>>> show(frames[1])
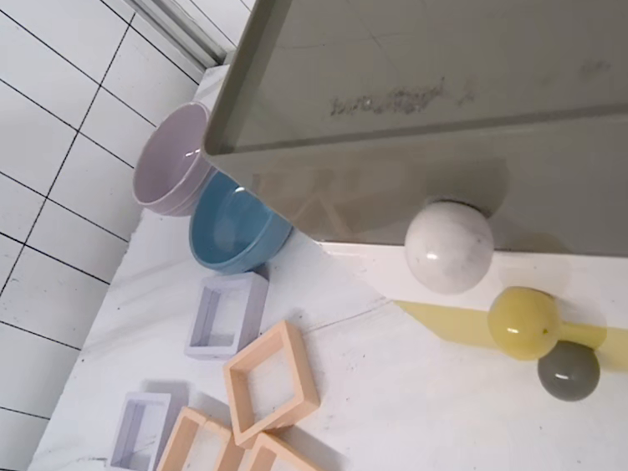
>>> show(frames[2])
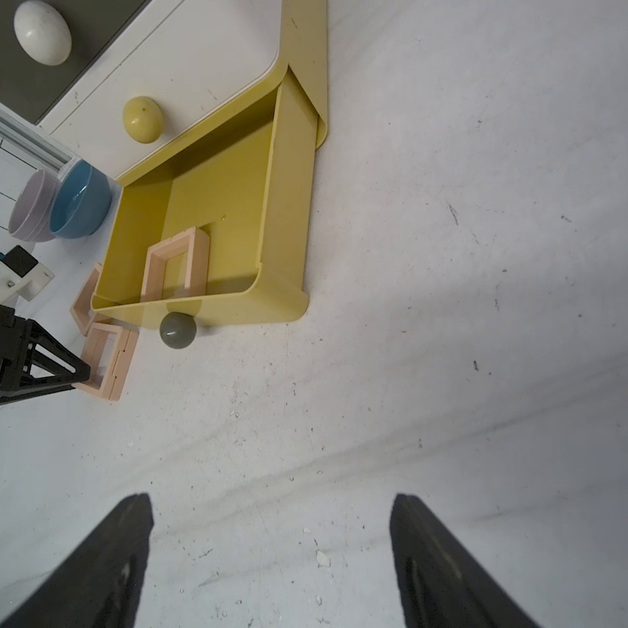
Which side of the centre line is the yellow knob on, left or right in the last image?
left
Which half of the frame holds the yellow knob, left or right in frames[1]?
right
